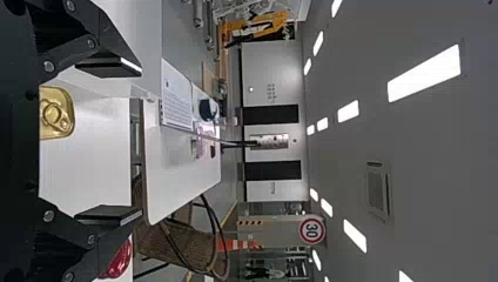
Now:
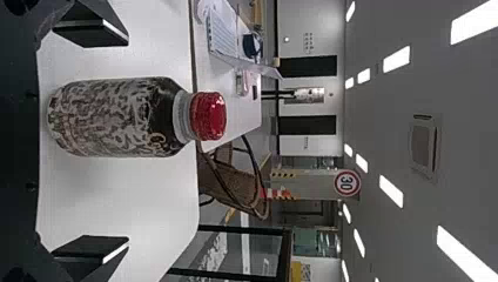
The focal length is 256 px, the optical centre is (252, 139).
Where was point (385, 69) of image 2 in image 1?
[340, 120]
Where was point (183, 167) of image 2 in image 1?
hidden
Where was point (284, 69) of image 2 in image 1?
[250, 117]
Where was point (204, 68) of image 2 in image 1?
[154, 143]
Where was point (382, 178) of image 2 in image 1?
[345, 221]
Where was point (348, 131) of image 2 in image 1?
[313, 175]
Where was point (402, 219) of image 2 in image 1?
[367, 263]
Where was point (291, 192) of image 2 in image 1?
[259, 240]
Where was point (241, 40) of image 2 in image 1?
[197, 106]
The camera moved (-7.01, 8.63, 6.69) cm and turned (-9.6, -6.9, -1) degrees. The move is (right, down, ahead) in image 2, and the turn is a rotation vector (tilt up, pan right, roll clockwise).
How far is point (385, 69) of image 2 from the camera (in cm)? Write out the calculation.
In image 1: (340, 120)
Lens distortion: small
Without the rotation = (340, 120) rotated by (9.6, 6.9, 1) degrees = (380, 76)
Shift in y = 76 − 69 = 7 px, too small to triangulate
Estimated depth ≈ 454.6 cm
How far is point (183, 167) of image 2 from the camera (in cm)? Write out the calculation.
In image 1: hidden, so can't triangulate
Estimated depth ≈ 43.6 cm
